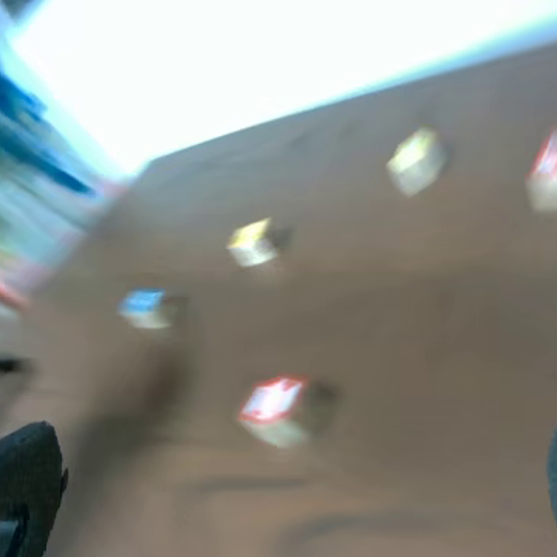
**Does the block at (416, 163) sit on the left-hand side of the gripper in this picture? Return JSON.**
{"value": false}

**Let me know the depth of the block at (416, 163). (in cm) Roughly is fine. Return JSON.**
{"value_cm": 45}

